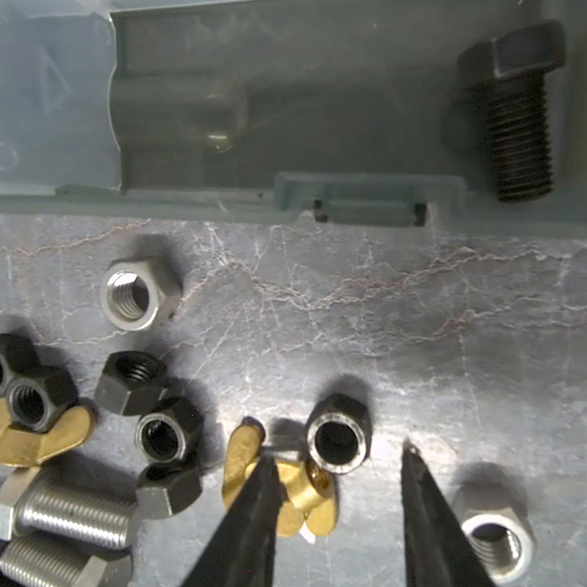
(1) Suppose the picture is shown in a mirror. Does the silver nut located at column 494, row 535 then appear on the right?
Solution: no
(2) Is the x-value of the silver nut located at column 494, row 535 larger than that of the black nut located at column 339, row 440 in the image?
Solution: yes
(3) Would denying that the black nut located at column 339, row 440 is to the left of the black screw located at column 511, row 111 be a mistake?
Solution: yes
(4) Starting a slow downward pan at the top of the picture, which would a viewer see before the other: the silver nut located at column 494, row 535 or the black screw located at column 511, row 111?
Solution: the black screw
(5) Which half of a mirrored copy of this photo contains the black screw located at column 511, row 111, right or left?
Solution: left
